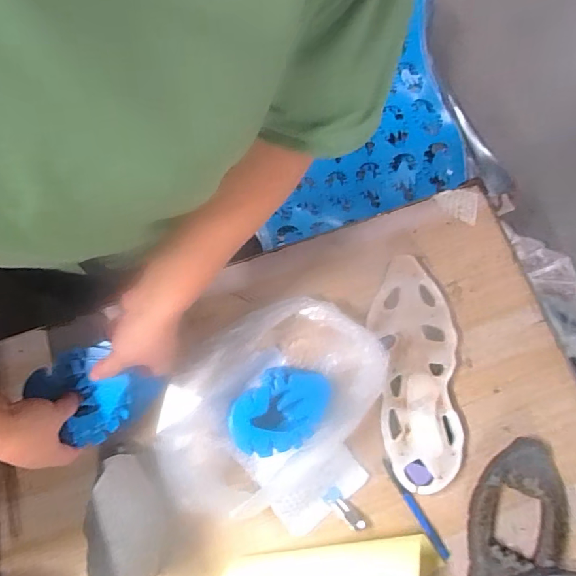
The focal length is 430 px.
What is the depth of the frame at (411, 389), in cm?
55.7
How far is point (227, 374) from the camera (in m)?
0.47
